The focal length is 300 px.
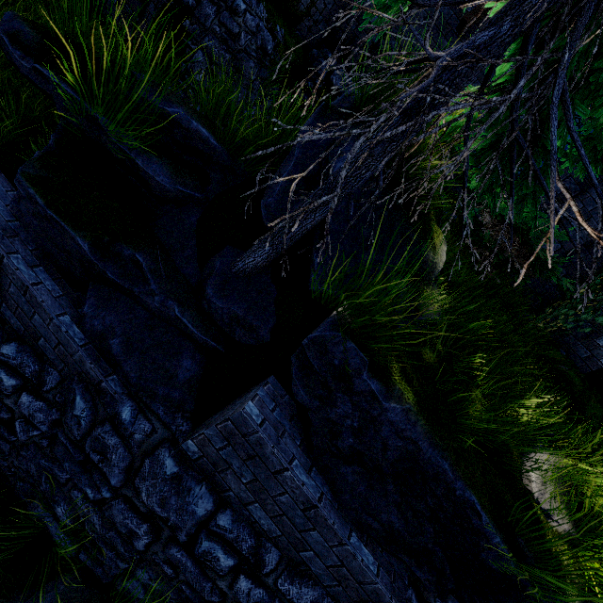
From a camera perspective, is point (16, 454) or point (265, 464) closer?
point (265, 464)

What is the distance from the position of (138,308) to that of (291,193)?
1920mm

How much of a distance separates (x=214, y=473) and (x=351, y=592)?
148cm

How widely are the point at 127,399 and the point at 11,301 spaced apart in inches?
62.4

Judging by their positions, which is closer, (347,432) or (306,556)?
(347,432)

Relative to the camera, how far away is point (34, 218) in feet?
8.95

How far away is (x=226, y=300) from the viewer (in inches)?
118

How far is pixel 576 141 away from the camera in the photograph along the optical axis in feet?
5.65

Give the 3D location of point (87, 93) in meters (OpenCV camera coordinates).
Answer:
(-2.00, -1.93, 2.81)

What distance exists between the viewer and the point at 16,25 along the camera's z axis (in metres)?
2.77

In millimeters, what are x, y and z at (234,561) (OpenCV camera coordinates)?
(-581, 2238, 2600)

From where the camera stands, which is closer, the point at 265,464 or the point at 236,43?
the point at 265,464

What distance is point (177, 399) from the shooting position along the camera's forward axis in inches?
119

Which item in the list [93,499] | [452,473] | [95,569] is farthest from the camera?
[95,569]

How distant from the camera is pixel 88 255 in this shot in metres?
2.76

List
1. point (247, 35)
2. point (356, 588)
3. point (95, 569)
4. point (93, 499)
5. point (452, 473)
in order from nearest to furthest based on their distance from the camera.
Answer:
point (452, 473), point (356, 588), point (93, 499), point (95, 569), point (247, 35)

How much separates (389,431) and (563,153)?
2.64 m

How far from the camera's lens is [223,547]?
8.63 ft

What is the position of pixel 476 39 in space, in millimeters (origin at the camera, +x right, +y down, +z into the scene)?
(1023, -1536, 1765)

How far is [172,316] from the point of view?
9.64 ft

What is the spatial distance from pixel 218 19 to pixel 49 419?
22.0 ft

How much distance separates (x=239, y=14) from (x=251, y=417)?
6.65 meters

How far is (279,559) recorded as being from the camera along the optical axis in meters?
2.67
